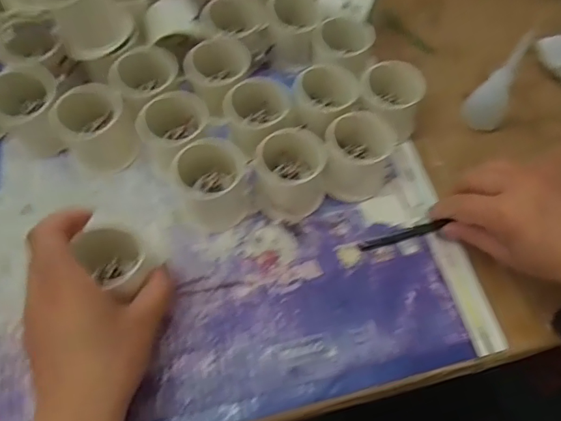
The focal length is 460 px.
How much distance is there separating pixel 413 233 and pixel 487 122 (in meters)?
0.138

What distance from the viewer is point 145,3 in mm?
426

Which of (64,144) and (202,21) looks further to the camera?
(202,21)

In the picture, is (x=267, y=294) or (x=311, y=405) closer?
(x=311, y=405)

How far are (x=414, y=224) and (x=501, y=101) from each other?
0.138 m

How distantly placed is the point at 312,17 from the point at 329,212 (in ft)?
0.623

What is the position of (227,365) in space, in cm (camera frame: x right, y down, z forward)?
(-3.6, 10.8, 32.4)

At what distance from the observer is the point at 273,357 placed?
0.324 m

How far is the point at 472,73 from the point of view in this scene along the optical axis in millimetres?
450

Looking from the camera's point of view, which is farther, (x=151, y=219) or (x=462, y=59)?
(x=462, y=59)

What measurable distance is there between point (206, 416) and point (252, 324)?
0.220 ft

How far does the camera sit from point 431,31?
480 mm

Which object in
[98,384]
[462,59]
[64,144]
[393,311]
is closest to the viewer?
[98,384]

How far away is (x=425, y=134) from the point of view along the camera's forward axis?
0.422 m

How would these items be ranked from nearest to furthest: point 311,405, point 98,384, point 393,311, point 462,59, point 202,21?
point 98,384 < point 311,405 < point 393,311 < point 202,21 < point 462,59

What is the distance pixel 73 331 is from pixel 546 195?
299 millimetres

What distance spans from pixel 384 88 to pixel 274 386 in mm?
266

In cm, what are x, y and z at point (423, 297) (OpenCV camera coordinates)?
(10.9, 6.6, 34.8)

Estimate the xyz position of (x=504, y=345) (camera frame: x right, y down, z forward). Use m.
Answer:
(0.162, 0.098, 0.328)

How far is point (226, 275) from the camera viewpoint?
1.168 ft

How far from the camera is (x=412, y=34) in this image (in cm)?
48.1

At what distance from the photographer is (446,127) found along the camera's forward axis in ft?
1.394

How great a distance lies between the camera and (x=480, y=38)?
1.543 ft
